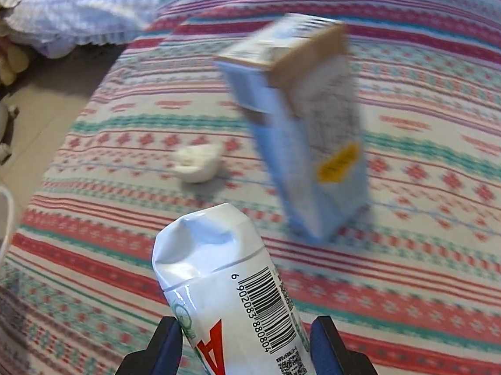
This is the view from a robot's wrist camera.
To drag the dented white bottle across to the pale blue carton at (304, 126), does it go up or down in the image?
up
what move in the camera's directions, left/right, up/down and forward/back, gets the crumpled tissue at (199, 163) to where the dented white bottle at (242, 323) is?
right 3.2 cm, down 7.7 cm, back 12.1 cm
Which direction, right or left, would a robot push the crumpled tissue to get it to the pale blue carton at (304, 126)?
right
Does the pale blue carton at (304, 126) lie farther from the camera than the crumpled tissue, or closer to it?
closer
Does the crumpled tissue measure over 2 cm across?
yes
